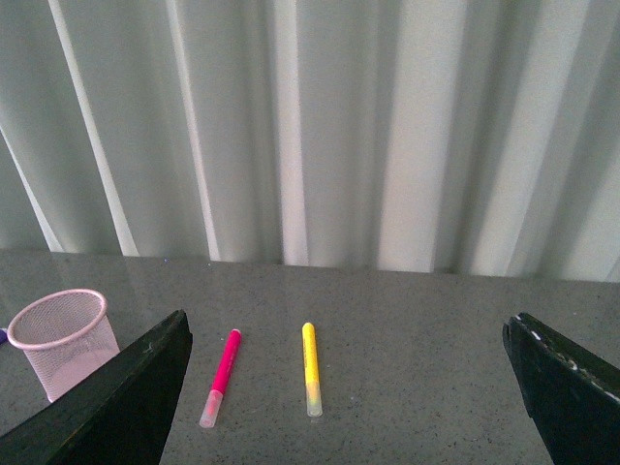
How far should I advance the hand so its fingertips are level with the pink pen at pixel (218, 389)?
Around 20.4 cm to go.

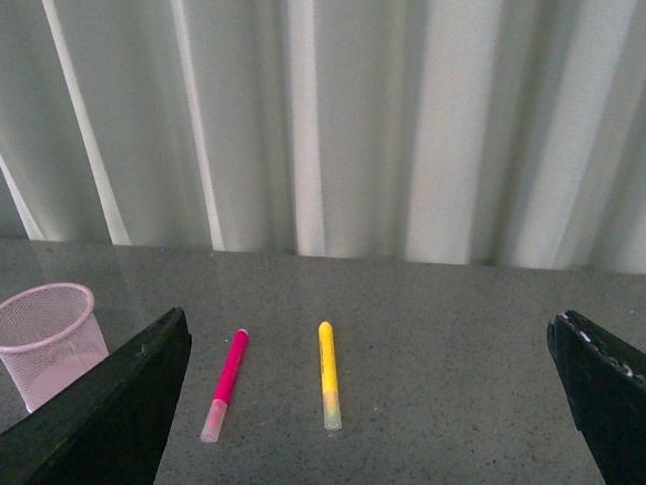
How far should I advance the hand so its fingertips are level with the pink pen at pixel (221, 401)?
Around 20.2 cm to go.

